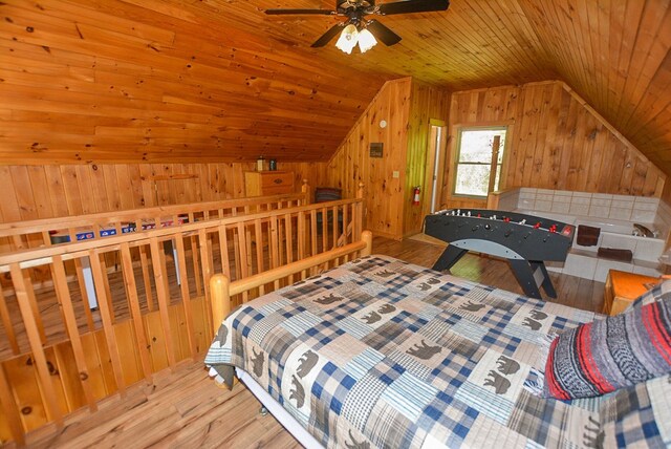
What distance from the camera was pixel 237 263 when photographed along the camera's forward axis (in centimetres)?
265

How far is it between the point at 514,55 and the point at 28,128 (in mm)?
5028

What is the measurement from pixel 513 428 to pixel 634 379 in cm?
39

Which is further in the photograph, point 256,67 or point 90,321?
point 256,67

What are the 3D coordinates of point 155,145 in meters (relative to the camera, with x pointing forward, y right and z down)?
(3.68, -2.17, -0.95)

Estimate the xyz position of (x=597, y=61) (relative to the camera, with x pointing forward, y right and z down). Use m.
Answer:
(2.09, 1.79, -1.12)

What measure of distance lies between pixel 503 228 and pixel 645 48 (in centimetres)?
166

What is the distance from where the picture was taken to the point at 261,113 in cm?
409

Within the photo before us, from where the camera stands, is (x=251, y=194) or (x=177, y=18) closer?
(x=177, y=18)

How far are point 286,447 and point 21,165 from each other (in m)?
3.68

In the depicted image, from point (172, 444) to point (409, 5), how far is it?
2.74m

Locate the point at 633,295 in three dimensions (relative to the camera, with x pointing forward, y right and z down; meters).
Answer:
(2.08, 2.03, 0.48)

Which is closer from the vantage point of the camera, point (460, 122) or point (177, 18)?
point (177, 18)

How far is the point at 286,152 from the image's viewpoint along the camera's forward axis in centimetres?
521

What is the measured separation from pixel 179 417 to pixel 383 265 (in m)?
1.58

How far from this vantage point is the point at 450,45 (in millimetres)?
3285

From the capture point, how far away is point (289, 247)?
2924 millimetres

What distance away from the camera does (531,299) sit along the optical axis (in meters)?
1.82

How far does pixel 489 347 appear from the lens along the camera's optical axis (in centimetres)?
137

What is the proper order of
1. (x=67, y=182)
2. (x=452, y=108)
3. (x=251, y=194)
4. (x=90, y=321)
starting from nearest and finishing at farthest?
(x=90, y=321)
(x=67, y=182)
(x=251, y=194)
(x=452, y=108)

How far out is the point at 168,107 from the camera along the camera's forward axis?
10.8ft

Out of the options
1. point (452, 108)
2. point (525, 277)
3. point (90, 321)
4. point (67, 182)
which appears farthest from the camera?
point (452, 108)

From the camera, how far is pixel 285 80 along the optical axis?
378cm
